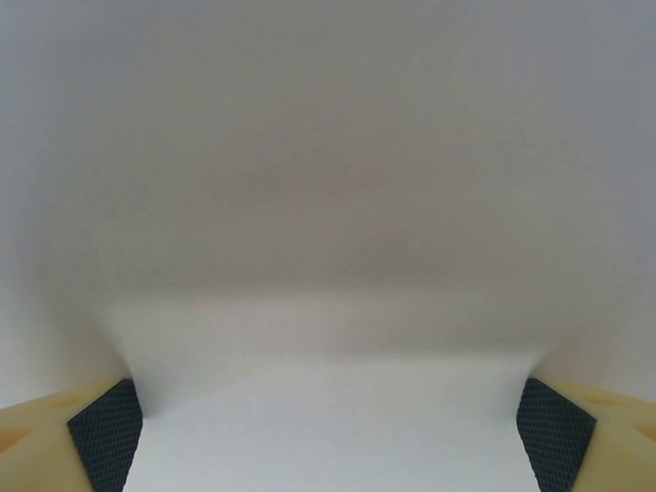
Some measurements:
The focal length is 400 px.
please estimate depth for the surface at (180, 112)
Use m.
0.065 m.
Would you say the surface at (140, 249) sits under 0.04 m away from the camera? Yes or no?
No.
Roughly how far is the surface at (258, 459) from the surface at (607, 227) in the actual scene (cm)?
9.3 cm.
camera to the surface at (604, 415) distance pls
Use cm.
6.9 cm.
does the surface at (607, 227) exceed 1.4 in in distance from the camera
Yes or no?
Yes.
